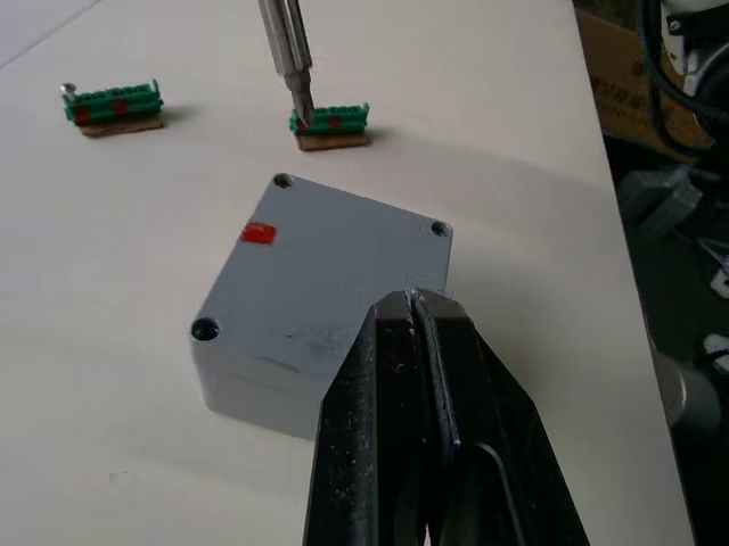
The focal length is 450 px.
The z-distance from the camera to the point at (278,247) is 6.0 inches.
The z-distance from the camera to the point at (363,332) is 3.0 inches.
The z-distance from the camera to the point at (523,156) is 12.3 inches.
